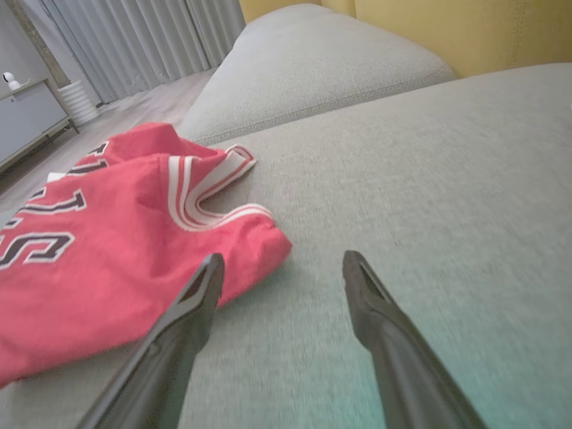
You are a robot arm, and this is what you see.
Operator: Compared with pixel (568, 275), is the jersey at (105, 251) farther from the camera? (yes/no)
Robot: Yes.
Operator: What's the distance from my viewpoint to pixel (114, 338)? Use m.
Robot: The camera is 0.140 meters from pixel (114, 338).
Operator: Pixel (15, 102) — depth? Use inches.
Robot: Depth: 82.6 inches.
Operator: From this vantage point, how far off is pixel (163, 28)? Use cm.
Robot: I'd say 318.6 centimeters.
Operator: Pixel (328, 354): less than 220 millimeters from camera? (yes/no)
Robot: Yes.
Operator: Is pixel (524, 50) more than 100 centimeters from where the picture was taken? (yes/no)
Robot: No.
